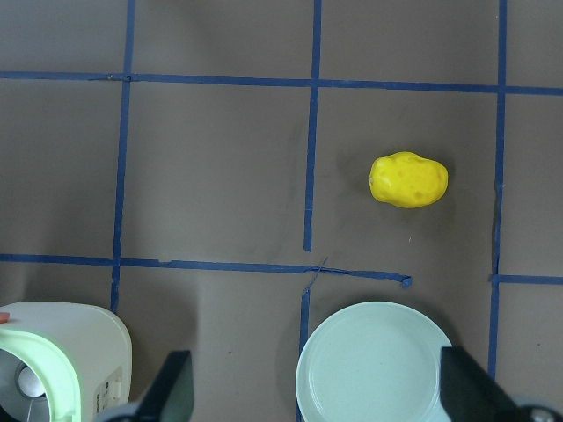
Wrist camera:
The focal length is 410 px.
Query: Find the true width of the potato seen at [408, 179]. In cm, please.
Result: 9.0 centimeters
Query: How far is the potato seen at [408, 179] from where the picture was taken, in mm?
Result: 460 millimeters
